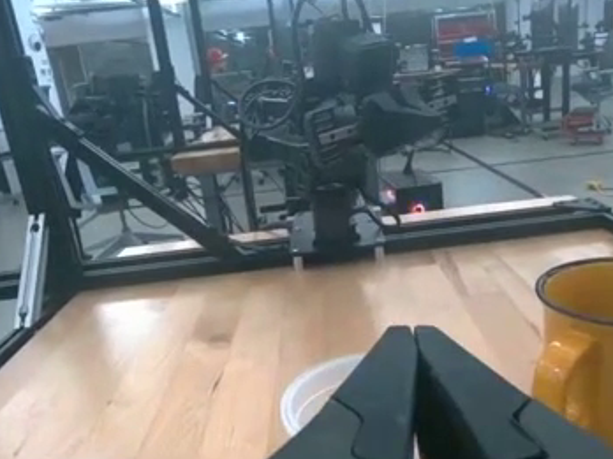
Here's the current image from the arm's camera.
depth of the spot at (x=557, y=442)
(in cm) Roughly is fine. Answer in a sentence.
=> From where the picture was taken, the spot at (x=557, y=442) is about 6 centimeters away.
Looking at this photo, what's the depth of the spot at (x=585, y=125)? (in cm) Roughly is fine. Answer in a sentence.
=> The distance between the lens and the spot at (x=585, y=125) is 484 centimeters.
Which of these two is further from the camera: the spot at (x=240, y=60), the spot at (x=534, y=225)? Answer in a sentence.
=> Between the spot at (x=240, y=60) and the spot at (x=534, y=225), the greater distance from the camera belongs to the spot at (x=240, y=60).
Need depth of the spot at (x=41, y=422) from the camera. (in cm) Roughly is fine. Answer in a sentence.
=> Along the camera's viewing axis, the spot at (x=41, y=422) is 47 centimeters out.
